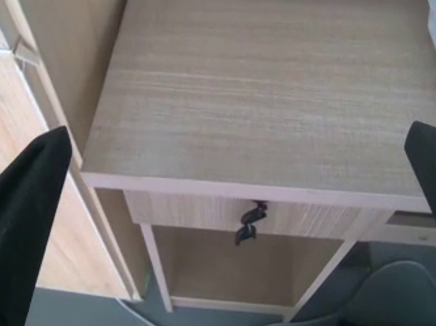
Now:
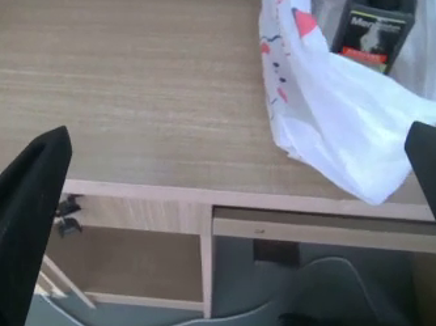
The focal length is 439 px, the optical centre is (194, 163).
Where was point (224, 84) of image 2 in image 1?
[404, 90]
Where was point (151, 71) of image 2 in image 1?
[327, 76]
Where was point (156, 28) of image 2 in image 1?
[319, 32]
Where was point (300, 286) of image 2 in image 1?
[375, 289]
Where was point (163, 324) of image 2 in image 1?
out of view
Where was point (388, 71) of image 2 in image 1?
out of view
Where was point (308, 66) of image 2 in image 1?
out of view
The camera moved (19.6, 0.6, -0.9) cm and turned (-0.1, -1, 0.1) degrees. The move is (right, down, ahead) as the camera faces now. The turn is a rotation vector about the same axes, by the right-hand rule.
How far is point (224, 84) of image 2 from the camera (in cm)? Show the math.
Same point in image 1: (404, 90)
Lens distortion: small
Corrected for the turn = (404, 90) rotated by (0.1, 1, -0.1) degrees = (413, 88)
Parallax in x = 413 - 224 = 189 px
Pixels from centre = 413 - 194 = 219 px
Depth = (focal length × move right - pixels from centre × move ahead) / parallax = (439 × 19.6 - 219 × (-0.9)) / 189 = (8604.4 - (-197.1)) / 189 = 8801.5 / 189 = 46.6 cm
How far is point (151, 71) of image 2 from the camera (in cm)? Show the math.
Same point in image 1: (327, 76)
Lens distortion: small
Corrected for the turn = (327, 76) rotated by (0.1, 1, -0.1) degrees = (335, 74)
Parallax in x = 335 - 151 = 184 px
Pixels from centre = 335 - 194 = 141 px
Depth = (focal length × move right - pixels from centre × move ahead) / parallax = (439 × 19.6 - 141 × (-0.9)) / 184 = (8604.4 - (-126.9)) / 184 = 8731.3 / 184 = 47.5 cm
